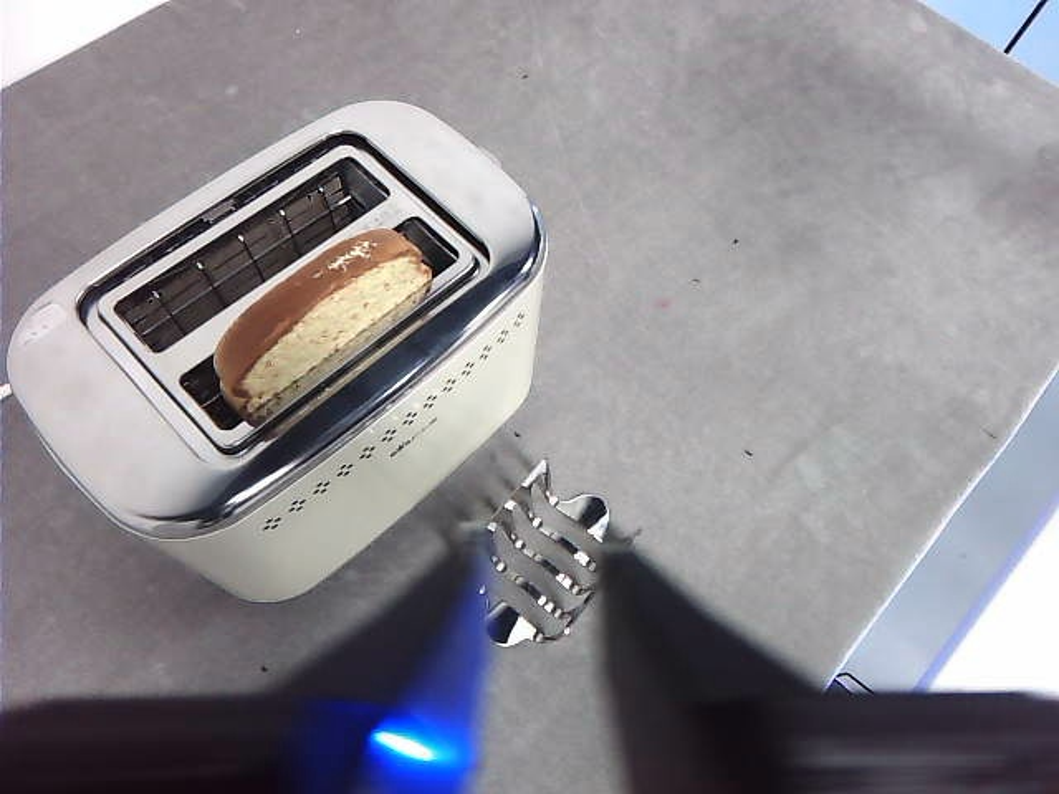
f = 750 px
(1) As a diptych made by cutting this image in two, which panel omits the dark brown crust, right or left?
Solution: right
(2) For someone behind the camera facing the same way, is the dark brown crust on their right-hand side?
Solution: no
